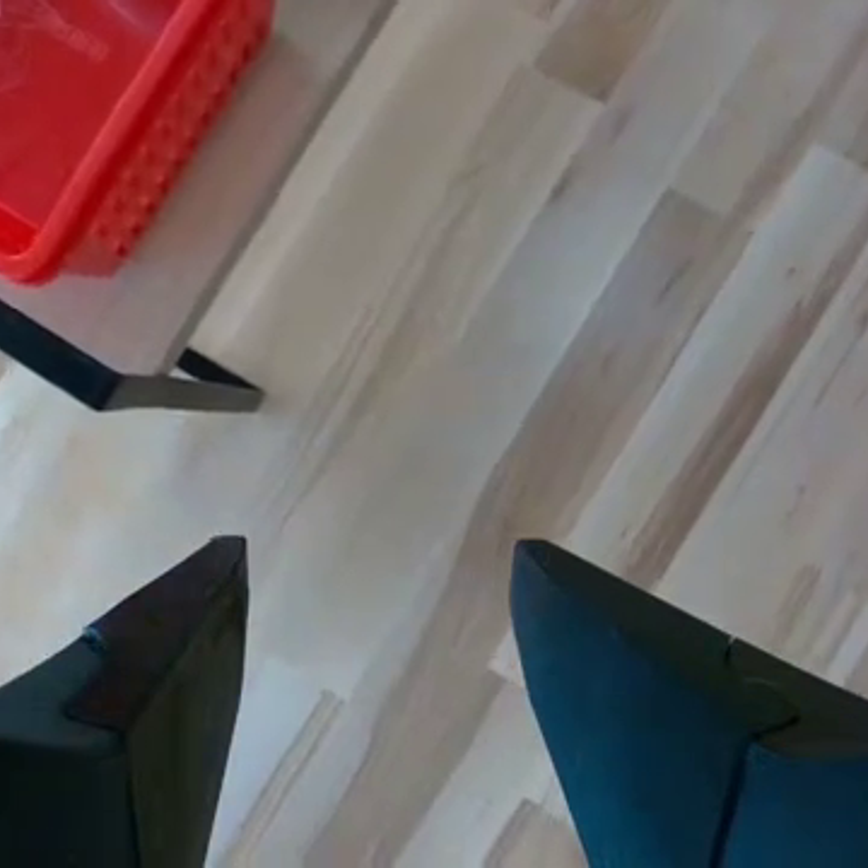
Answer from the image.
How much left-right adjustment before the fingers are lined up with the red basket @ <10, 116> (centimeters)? left: 10.4 centimeters
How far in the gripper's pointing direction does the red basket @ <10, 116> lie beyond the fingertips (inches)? 6.0 inches
